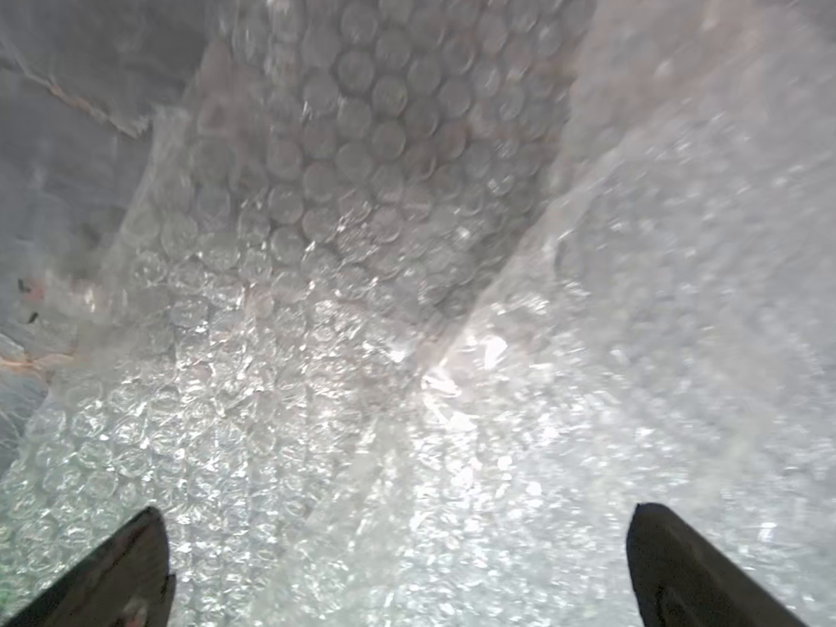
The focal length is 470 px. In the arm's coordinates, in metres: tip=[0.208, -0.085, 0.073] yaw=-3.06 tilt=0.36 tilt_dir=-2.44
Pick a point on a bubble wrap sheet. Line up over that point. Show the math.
Bubble wrap sheet: at (435, 339)
Going straight down, the gripper lands at: (349, 405)
Error right in the image ≈ 0.029 m
Error up in the image ≈ 0.018 m
Image right, in the arm's axes = (cos(yaw), sin(yaw)) = (cos(-3.06), sin(-3.06)) = (-0.997, -0.082)
Image up, in the arm's axes = (-sin(yaw), cos(yaw)) = (0.082, -0.997)
Move = error right × image right + error up × image up = 0.029 × (-0.997, -0.082) + 0.018 × (0.082, -0.997) = (-0.027, -0.020) m
New position = tip + move = (0.208, -0.085) + (-0.027, -0.020) = (0.181, -0.105) m
Distance to move = √((-0.027)² + (-0.020)²) = 0.034 m
Lined up before moving (within 0.02 m)? 0.034 ≥ 0.02, so no
